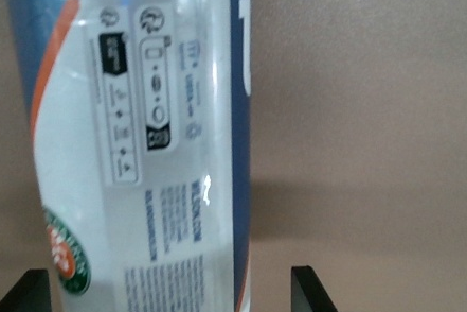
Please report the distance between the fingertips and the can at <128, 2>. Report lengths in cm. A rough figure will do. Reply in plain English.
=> Measured at the fingertips, my distance to the can at <128, 2> is 11 cm.
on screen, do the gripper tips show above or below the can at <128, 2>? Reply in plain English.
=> The gripper tips appear below the can at <128, 2> in the frame.
